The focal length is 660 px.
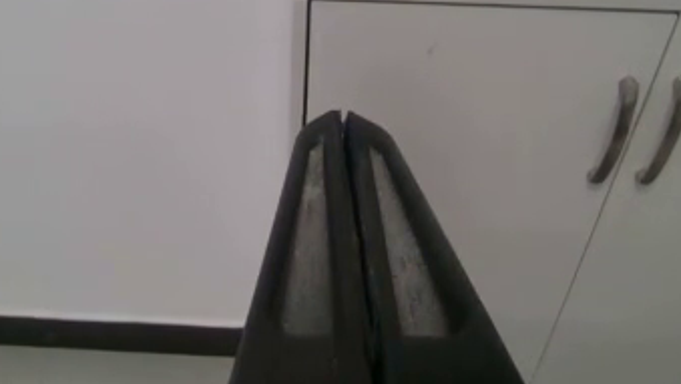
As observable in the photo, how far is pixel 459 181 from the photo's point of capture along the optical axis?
47.4 centimetres

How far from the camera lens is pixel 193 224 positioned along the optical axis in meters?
0.82

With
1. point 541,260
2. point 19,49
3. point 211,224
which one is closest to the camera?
point 541,260

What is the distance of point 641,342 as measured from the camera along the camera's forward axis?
1.950ft

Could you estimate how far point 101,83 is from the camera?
2.264 feet

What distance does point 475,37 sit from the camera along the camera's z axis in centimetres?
40.0

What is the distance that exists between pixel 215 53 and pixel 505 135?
1.126ft

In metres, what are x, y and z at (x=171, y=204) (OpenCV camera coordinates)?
(-0.208, 0.014, 0.801)

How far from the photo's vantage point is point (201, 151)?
753mm

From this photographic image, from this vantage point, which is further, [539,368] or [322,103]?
[539,368]

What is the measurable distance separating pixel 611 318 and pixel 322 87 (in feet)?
1.09

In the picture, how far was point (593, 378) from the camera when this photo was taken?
629mm

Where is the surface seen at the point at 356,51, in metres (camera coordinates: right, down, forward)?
(0.009, -0.085, 0.399)

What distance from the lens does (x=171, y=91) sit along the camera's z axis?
69.9cm

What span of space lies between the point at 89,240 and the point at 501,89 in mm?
605

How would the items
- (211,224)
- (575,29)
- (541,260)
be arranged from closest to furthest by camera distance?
1. (575,29)
2. (541,260)
3. (211,224)

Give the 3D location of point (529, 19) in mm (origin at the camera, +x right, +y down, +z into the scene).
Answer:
(110, -102, 395)

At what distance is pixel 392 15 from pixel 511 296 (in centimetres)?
28.0

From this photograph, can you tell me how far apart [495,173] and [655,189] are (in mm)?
116

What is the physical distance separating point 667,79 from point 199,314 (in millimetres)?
691

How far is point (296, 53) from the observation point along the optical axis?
0.40 metres

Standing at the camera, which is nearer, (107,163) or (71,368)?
(107,163)

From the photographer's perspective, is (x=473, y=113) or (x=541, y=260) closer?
(x=473, y=113)
